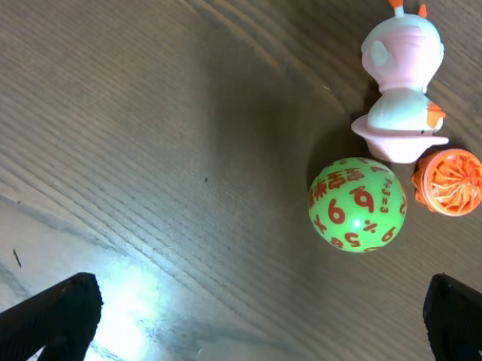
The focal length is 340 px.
Suppose this picture is shown in a mirrored, selfie-style preview. Does the orange disc appear on the left or right side of the green ball?
left
When pixel columns are numbered from the left, which object has the smaller column index, the orange disc or the green ball?
the green ball
Between the pink-and-white duck-like toy and the image centre, which has the larger pixel x-coordinate, the centre or the object?
the object
